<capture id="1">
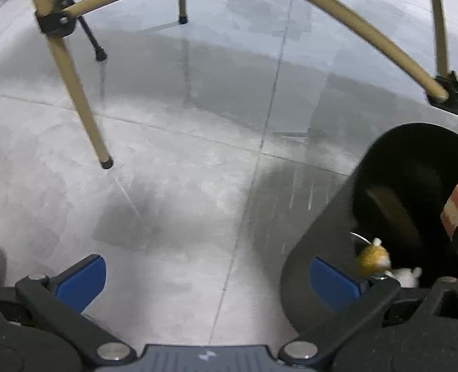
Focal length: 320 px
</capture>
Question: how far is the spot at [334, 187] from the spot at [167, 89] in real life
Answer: 370 mm

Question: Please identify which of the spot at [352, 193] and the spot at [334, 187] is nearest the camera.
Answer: The spot at [352, 193]

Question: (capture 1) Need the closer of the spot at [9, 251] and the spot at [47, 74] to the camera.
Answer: The spot at [9, 251]

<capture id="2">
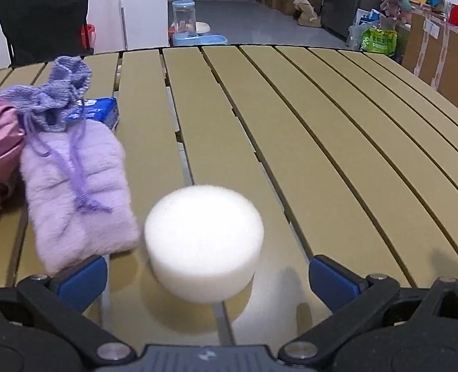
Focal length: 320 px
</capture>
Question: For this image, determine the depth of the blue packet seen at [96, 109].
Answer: 245 mm

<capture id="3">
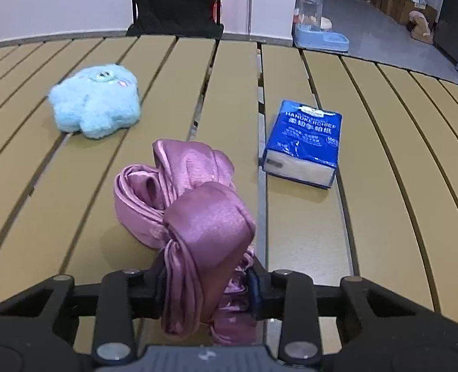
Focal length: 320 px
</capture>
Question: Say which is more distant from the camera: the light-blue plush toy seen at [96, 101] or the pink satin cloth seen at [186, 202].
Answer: The light-blue plush toy

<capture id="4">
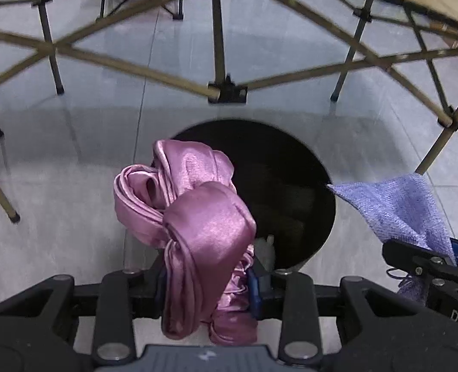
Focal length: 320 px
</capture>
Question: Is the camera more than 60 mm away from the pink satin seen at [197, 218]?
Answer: Yes

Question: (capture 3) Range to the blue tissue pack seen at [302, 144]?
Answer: 231 mm

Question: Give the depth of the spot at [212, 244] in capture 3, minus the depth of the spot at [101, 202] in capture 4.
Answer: -512 mm

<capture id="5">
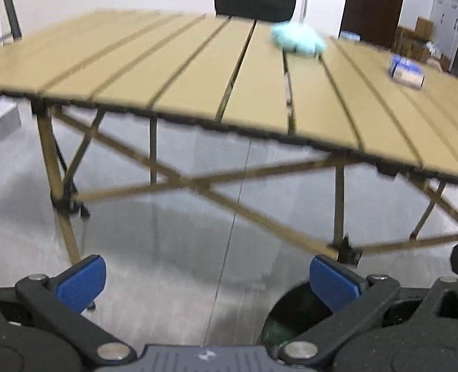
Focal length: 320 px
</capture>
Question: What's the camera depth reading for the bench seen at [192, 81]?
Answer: 310 mm

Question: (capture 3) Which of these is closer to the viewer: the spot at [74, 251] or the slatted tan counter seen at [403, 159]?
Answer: The spot at [74, 251]

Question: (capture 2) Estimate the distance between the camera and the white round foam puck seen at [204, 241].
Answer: 150 mm

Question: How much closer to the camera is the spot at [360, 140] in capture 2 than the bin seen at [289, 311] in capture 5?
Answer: 157 mm

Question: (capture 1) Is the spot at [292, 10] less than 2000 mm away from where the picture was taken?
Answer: Yes

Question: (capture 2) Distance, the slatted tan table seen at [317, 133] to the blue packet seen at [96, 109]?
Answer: 199 mm

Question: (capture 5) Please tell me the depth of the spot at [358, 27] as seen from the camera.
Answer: 3565 mm

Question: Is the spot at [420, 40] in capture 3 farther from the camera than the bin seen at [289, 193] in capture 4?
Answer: Yes

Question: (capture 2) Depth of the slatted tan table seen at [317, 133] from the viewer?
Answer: 290 mm

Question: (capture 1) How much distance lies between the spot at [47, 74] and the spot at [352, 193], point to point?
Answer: 697 mm

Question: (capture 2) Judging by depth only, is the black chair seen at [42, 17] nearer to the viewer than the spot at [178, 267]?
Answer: No

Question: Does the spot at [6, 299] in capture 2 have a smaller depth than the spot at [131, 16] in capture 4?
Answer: Yes

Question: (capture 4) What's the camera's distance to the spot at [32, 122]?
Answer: 734 mm

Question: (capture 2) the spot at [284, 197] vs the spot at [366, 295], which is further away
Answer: The spot at [284, 197]

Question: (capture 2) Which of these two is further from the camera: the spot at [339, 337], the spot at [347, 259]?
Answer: The spot at [347, 259]

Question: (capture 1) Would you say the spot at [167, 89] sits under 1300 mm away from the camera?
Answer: Yes

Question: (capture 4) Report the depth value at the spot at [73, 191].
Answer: 633 mm

